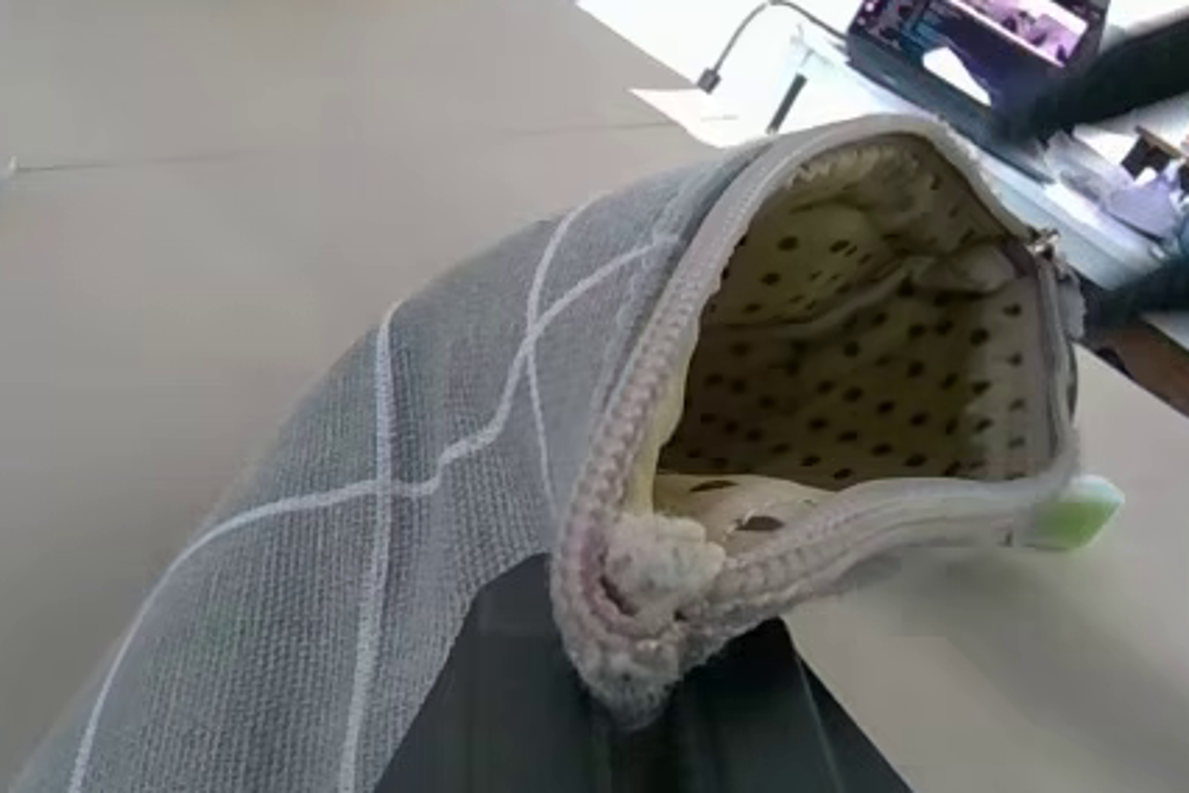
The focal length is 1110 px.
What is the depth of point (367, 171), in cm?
34.8
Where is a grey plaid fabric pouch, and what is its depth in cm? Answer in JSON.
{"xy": [768, 369], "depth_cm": 14.8}
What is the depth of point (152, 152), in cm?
29.9
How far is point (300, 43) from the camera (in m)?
0.414
